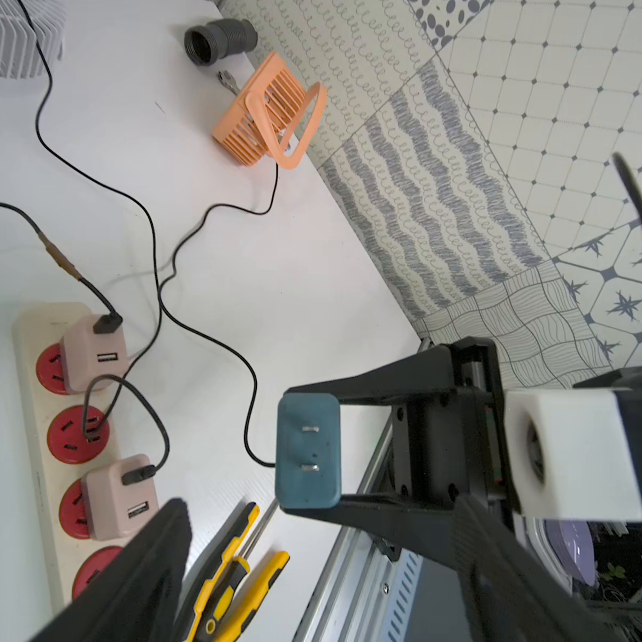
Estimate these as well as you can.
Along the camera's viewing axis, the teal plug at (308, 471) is one hundred forty-eight millimetres out.
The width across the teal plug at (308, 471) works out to twenty-six millimetres.
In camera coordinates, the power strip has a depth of two hundred fifty-four millimetres.
